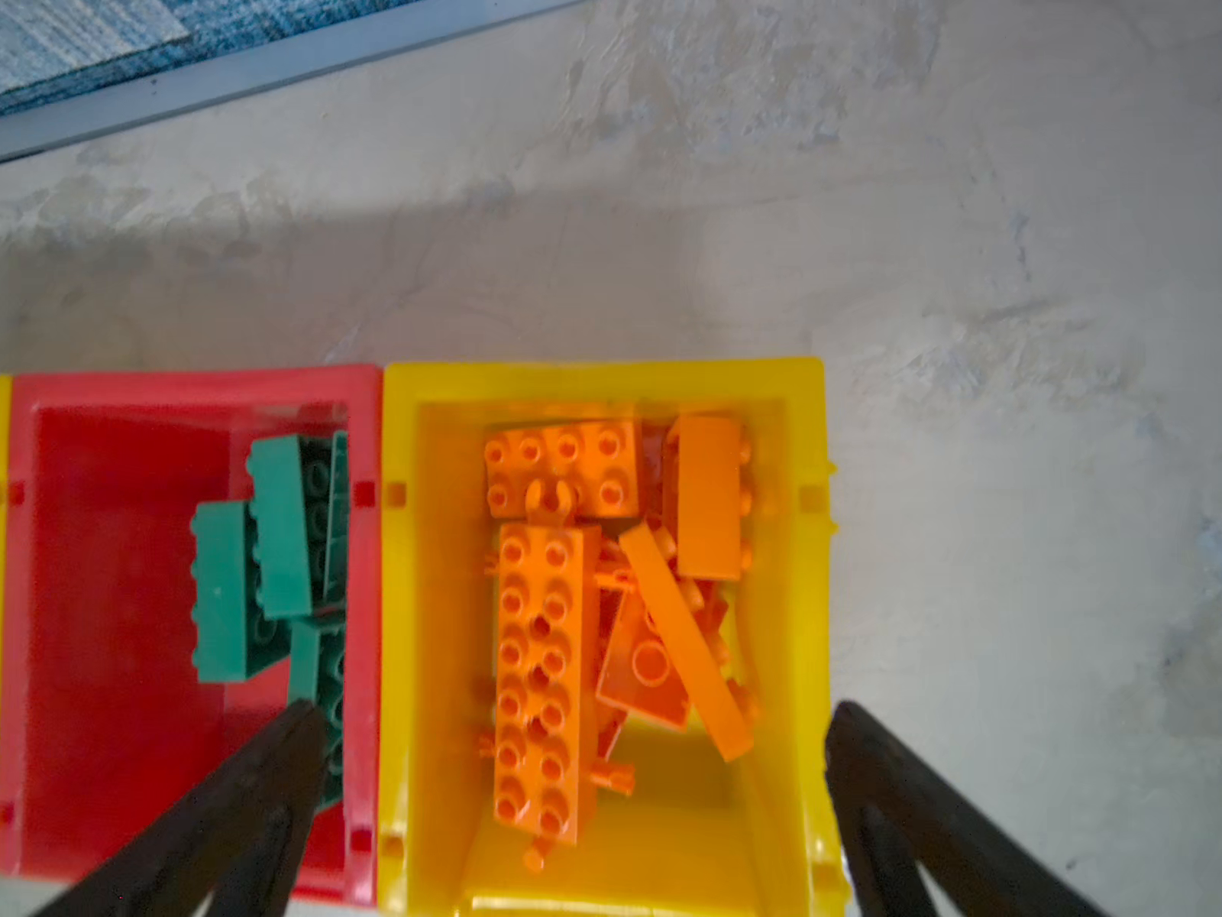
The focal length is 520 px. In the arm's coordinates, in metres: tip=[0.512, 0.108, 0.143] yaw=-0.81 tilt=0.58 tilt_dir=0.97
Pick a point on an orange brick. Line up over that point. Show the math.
Orange brick: at (580, 453)
Where the gripper would land: (601, 634)
Gap right in the image: about -0.007 m
Gap up in the image: about 0.059 m
Image right, in the arm's axes = (cos(yaw), sin(yaw)) = (cos(-0.81), sin(-0.81)) = (0.689, -0.724)
Image up, in the arm's axes = (-sin(yaw), cos(yaw)) = (0.724, 0.689)
Move = gap right * image right + gap up * image up = -0.007 * (0.689, -0.724) + 0.059 * (0.724, 0.689) = (0.038, 0.046) m
Goal = tip + move = (0.512, 0.108) + (0.038, 0.046) = (0.550, 0.154) m
Distance to move = sqrt(0.038^2 + 0.046^2) = 0.060 m
Lined up before the move (within 0.02 m)? 0.060 >= 0.02, so no
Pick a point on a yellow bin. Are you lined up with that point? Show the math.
Yellow bin: at (722, 835)
Where the gripper would land: (601, 634)
Gap right in the image: about 0.042 m
Gap up in the image: about -0.072 m
Image right, in the arm's axes = (cos(yaw), sin(yaw)) = (cos(-0.81), sin(-0.81)) = (0.689, -0.724)
Image up, in the arm's axes = (-sin(yaw), cos(yaw)) = (0.724, 0.689)
Move = gap right * image right + gap up * image up = 0.042 * (0.689, -0.724) + (-0.072) * (0.724, 0.689) = (-0.023, -0.080) m
Goal = tip + move = (0.512, 0.108) + (-0.023, -0.080) = (0.489, 0.028) m
Distance to move = sqrt((-0.023)^2 + (-0.080)^2) = 0.083 m
Lined up (within 0.02 m)? 0.083 >= 0.02, so no
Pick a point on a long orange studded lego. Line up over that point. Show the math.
Long orange studded lego: at (712, 692)
Where the gripper would land: (601, 634)
Gap right in the image: about 0.033 m
Gap up in the image: about -0.008 m
Image right, in the arm's axes = (cos(yaw), sin(yaw)) = (cos(-0.81), sin(-0.81)) = (0.689, -0.724)
Image up, in the arm's axes = (-sin(yaw), cos(yaw)) = (0.724, 0.689)
Move = gap right * image right + gap up * image up = 0.033 * (0.689, -0.724) + (-0.008) * (0.724, 0.689) = (0.017, -0.029) m
Goal = tip + move = (0.512, 0.108) + (0.017, -0.029) = (0.529, 0.079) m
Distance to move = sqrt(0.017^2 + (-0.029)^2) = 0.034 m
Lined up before the move (within 0.02 m)? 0.034 >= 0.02, so no
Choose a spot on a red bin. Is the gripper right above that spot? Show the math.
Red bin: at (127, 444)
Where the gripper would land: (601, 634)
Gap right in the image: about -0.169 m
Gap up in the image: about 0.063 m
Image right, in the arm's axes = (cos(yaw), sin(yaw)) = (cos(-0.81), sin(-0.81)) = (0.689, -0.724)
Image up, in the arm's axes = (-sin(yaw), cos(yaw)) = (0.724, 0.689)
Move = gap right * image right + gap up * image up = -0.169 * (0.689, -0.724) + 0.063 * (0.724, 0.689) = (-0.071, 0.166) m
Goal = tip + move = (0.512, 0.108) + (-0.071, 0.166) = (0.441, 0.274) m
Distance to move = sqrt((-0.071)^2 + 0.166^2) = 0.181 m
Lined up (within 0.02 m)? 0.181 >= 0.02, so no
